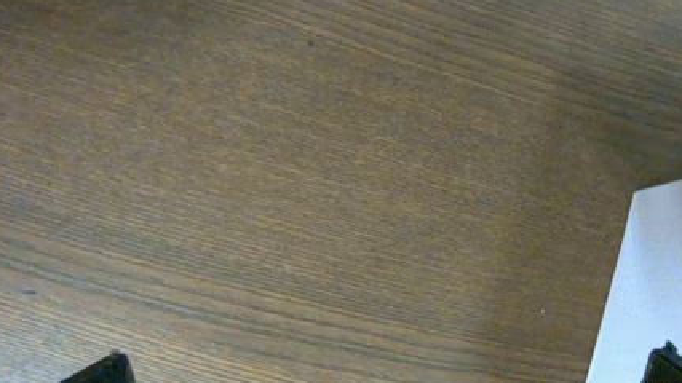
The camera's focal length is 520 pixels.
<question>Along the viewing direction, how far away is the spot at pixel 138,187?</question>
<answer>11.2in</answer>
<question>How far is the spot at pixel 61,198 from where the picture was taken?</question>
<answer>11.3in</answer>
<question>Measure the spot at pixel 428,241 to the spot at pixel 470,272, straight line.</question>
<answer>1.1in</answer>
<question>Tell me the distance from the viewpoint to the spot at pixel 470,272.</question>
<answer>10.6in</answer>
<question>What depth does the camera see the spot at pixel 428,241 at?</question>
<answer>10.7in</answer>
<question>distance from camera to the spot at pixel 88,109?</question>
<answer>11.6in</answer>
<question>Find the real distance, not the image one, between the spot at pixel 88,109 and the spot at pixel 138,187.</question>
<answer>2.0in</answer>
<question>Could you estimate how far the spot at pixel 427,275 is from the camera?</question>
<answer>10.6in</answer>
